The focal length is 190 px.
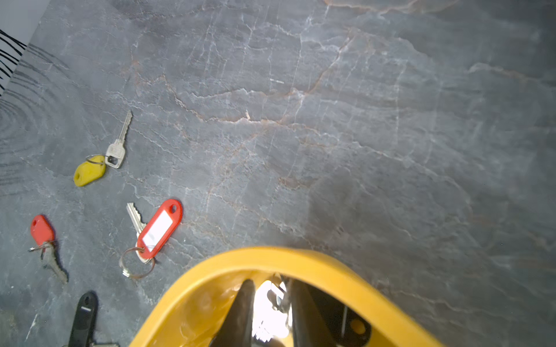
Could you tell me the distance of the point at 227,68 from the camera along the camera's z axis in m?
0.155

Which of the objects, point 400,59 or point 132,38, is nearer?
point 400,59

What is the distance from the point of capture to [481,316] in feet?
0.277

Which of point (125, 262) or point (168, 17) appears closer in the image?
point (125, 262)

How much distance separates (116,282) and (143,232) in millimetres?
49

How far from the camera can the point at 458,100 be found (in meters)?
0.099

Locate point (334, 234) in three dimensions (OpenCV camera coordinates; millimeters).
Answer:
(35, 32, 110)

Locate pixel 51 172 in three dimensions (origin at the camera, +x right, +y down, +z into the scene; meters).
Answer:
(-0.252, 0.000, 0.221)

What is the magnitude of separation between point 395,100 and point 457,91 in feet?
0.092

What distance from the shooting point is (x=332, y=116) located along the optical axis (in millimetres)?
120

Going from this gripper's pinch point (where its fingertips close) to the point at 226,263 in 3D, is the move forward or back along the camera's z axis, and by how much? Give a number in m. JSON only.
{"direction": "back", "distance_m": 0.023}

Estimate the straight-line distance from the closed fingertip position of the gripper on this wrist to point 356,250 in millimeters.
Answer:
47

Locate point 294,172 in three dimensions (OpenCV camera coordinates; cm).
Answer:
(1.4, 0.0, 12.3)

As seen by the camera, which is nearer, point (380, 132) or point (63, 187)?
point (380, 132)

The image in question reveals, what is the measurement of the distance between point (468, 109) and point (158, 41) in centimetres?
24.7

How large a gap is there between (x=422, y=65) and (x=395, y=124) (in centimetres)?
3.4

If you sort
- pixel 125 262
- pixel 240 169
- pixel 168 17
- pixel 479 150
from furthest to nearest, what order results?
1. pixel 168 17
2. pixel 125 262
3. pixel 240 169
4. pixel 479 150

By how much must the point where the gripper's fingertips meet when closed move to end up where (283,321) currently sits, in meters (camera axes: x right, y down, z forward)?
(0.005, 0.026, 0.012)

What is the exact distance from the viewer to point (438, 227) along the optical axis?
94mm

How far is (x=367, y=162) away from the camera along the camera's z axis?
110mm

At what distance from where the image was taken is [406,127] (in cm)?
10.6

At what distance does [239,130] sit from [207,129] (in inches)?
1.13

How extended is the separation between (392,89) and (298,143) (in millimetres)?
60

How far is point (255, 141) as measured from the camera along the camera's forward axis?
13.6cm

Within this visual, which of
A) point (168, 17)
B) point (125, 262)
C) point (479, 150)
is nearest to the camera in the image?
point (479, 150)

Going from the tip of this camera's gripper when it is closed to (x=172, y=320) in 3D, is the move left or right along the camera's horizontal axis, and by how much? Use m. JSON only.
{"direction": "left", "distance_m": 0.041}

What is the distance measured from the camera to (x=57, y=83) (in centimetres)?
24.9
